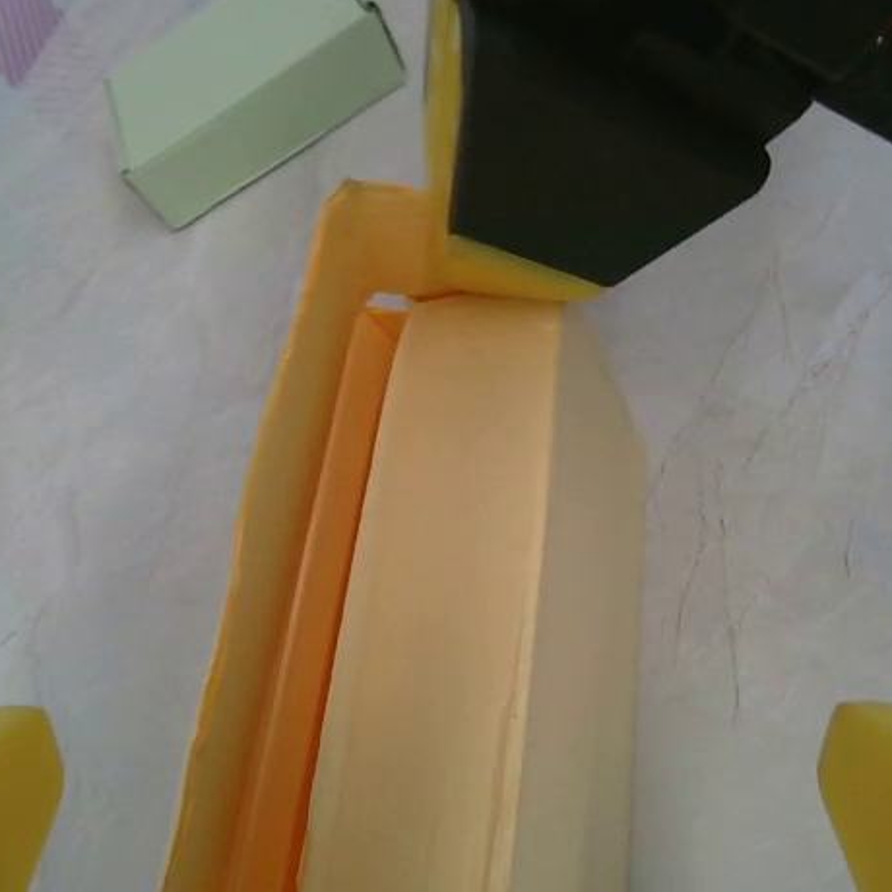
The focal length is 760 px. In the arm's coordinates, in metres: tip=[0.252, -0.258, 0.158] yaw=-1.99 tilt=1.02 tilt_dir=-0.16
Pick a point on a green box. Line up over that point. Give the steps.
Green box: pixel (253, 99)
Spot straight below the gripper: (546, 788)
Error right in the picture ~ -0.132 m
Error up in the picture ~ 0.320 m
Picture right, in the arm's axes = (cos(yaw), sin(yaw)) = (cos(-1.99), sin(-1.99)) = (-0.407, -0.913)
Picture up, in the arm's axes = (-sin(yaw), cos(yaw)) = (0.913, -0.407)
Move = error right * picture right + error up * picture up = -0.132 * (-0.407, -0.913) + 0.320 * (0.913, -0.407) = (0.346, -0.010) m
Goal = tip + move = (0.252, -0.258) + (0.346, -0.010) = (0.598, -0.268) m
Distance to move = sqrt(0.346**2 + (-0.010)**2) = 0.346 m
Lined up before moving (within 0.02 m)? 0.346 >= 0.02, so no
